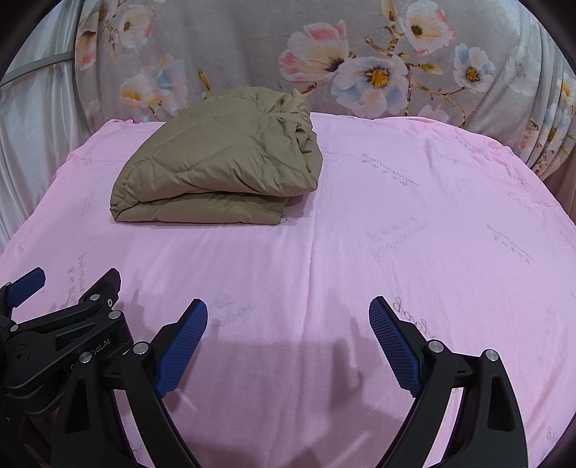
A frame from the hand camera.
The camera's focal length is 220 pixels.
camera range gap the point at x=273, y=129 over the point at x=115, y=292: 119 mm.
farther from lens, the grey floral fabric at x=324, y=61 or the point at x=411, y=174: The grey floral fabric at x=324, y=61.
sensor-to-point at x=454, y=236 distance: 209 mm.
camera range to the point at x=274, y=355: 130 mm.
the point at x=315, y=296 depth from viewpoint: 164 mm.
